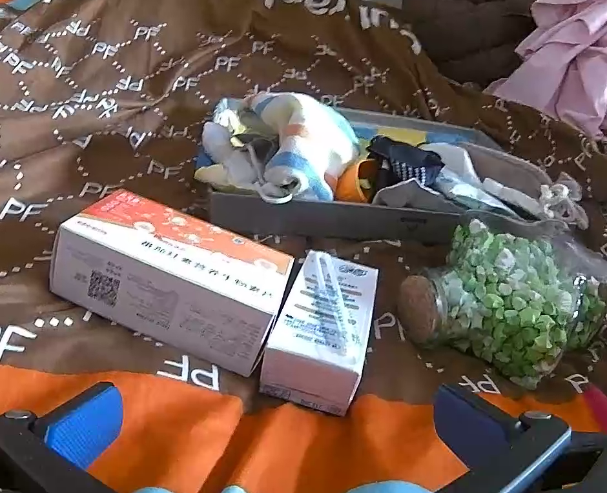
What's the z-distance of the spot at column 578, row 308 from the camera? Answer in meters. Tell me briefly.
The z-distance from the camera to the spot at column 578, row 308 is 0.320 m.

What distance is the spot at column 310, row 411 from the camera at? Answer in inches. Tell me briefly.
The camera is separated from the spot at column 310, row 411 by 9.8 in.

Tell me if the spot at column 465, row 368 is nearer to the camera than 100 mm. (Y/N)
N

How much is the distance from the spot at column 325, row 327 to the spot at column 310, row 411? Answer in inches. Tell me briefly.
The spot at column 325, row 327 and the spot at column 310, row 411 are 1.9 in apart.

